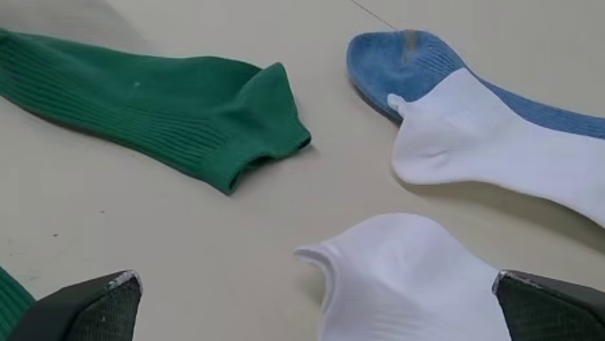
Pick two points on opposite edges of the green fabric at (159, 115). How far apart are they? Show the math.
True size ≈ 17.5 cm
Endpoints: (0, 95), (308, 135)
Apparent size = √((308 - 0)² + (135 - 95)²) = 311 px
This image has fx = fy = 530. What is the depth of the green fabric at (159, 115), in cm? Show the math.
Distance = focal length · true size / apparent size = 530 · 17.5 / 311 = 29.8 cm
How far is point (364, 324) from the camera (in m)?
0.20
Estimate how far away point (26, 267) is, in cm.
22.1
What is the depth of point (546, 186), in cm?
25.2
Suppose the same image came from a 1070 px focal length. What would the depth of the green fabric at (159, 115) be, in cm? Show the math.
Distance = focal length · true size / apparent size = 1070 · 17.5 / 311 = 60.2 cm
